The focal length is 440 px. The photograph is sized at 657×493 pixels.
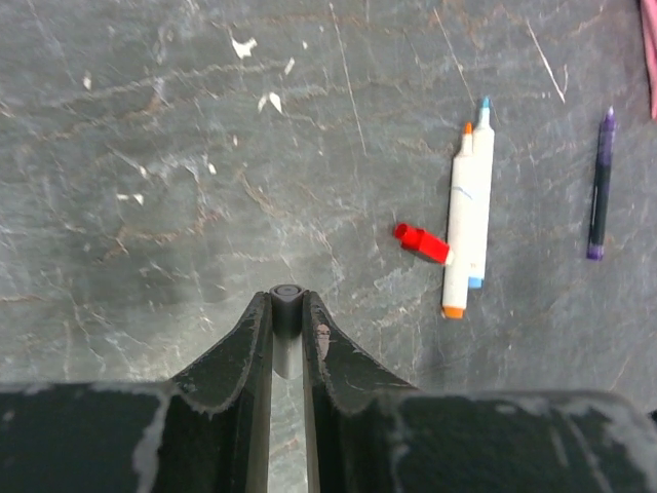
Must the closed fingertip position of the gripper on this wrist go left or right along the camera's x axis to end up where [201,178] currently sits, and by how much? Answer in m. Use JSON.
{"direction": "left", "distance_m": 0.037}

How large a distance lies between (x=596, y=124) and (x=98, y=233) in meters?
0.371

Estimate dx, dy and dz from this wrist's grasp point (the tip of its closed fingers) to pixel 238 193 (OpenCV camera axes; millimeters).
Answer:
(-24, -41, 35)

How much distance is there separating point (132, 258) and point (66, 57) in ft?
0.237

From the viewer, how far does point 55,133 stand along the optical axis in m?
0.141

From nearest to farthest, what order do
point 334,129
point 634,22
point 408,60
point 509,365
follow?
point 334,129 < point 408,60 < point 509,365 < point 634,22

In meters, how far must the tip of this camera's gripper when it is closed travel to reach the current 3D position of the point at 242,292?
0.047

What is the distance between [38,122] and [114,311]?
70 mm

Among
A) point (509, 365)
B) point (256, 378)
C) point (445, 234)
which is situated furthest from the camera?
point (509, 365)

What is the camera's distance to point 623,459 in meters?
0.032

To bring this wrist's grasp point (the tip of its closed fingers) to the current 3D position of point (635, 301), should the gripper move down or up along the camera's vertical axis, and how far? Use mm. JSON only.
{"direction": "down", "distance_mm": 33}

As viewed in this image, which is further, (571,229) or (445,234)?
(571,229)

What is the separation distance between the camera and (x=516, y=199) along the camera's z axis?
306mm

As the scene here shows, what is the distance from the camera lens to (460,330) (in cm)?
28.1

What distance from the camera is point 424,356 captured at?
263mm

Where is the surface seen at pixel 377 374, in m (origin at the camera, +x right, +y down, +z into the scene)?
(0.009, 0.023, 0.082)

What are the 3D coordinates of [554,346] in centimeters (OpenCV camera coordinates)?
(17.3, 7.7, 35.4)

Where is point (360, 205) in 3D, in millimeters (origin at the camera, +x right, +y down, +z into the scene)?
(16, -20, 224)

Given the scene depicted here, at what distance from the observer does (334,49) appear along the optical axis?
20.6 cm

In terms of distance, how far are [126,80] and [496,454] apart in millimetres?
166

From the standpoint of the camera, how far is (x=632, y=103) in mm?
397

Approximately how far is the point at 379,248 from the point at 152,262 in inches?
4.58

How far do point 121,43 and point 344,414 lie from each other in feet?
0.524

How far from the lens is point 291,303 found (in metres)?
0.138

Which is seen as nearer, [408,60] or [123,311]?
[123,311]

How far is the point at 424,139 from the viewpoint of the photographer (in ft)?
0.812
